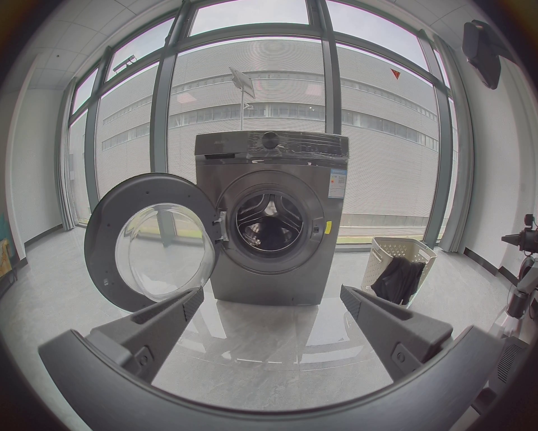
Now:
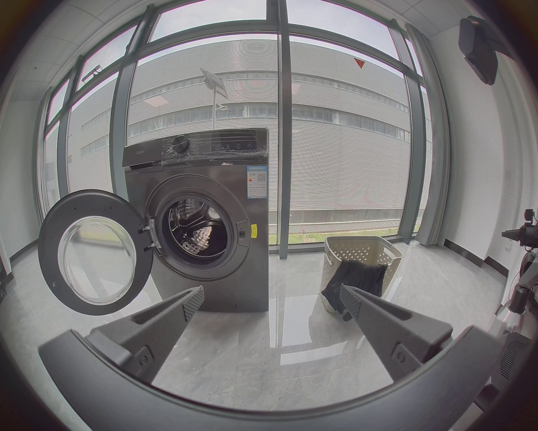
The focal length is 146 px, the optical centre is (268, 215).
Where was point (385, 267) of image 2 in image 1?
[423, 265]
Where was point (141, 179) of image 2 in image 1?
[218, 170]
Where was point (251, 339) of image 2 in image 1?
[308, 330]
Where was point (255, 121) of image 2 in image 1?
[304, 124]
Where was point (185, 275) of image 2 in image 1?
[248, 268]
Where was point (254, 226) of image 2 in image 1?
[329, 222]
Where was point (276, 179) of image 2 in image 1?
hidden
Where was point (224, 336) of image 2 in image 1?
[281, 328]
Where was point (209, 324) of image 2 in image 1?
[264, 317]
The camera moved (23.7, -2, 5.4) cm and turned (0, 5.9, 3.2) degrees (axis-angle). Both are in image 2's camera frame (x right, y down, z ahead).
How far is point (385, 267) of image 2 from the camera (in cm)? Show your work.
Match in image 1: (423, 265)
Lens distortion: too large to triangulate
Estimated depth: about 52.5 cm
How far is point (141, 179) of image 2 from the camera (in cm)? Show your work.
Match in image 1: (218, 170)
Lens distortion: too large to triangulate
Estimated depth: about 44.0 cm
